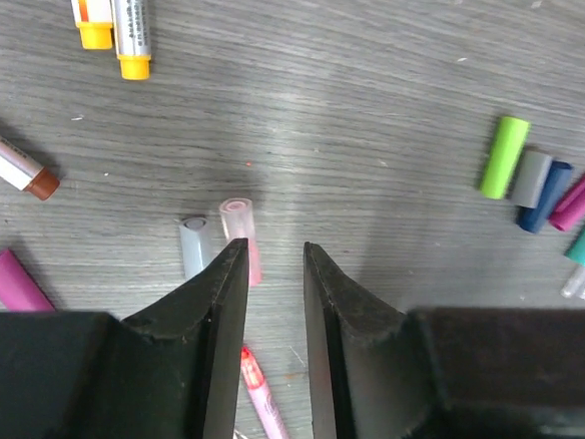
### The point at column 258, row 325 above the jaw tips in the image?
no

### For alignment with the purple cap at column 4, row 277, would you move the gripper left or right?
left

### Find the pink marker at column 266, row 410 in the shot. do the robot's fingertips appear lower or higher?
higher

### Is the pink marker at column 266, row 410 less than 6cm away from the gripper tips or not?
no

